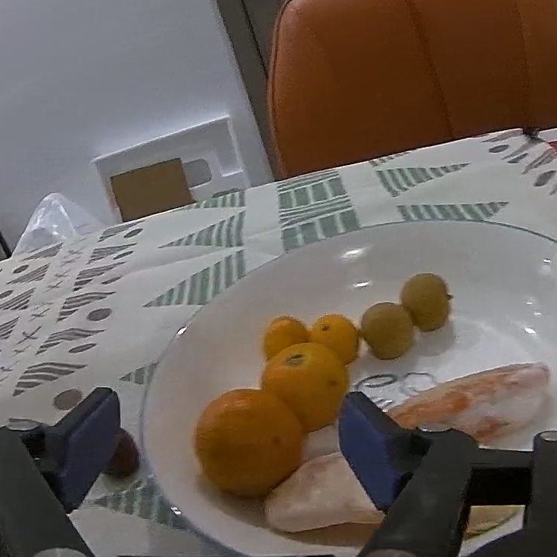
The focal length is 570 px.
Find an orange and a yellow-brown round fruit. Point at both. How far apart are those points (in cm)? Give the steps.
Orange: at (246, 436), depth: about 20.1 cm
Yellow-brown round fruit: at (389, 331), depth: about 25.3 cm
Offset in the image plane: about 7.5 cm
Depth offset = 25.3 - 20.1 = 5.2 cm
Straight-line distance = sqrt(offset in the image plane^2 + depth offset^2) = sqrt(7.5^2 + 5.2^2) = 9.1 cm
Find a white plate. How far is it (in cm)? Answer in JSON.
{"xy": [532, 300], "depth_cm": 23.6}
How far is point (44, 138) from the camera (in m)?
1.789
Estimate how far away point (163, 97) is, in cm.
168.8
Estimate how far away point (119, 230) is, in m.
0.545
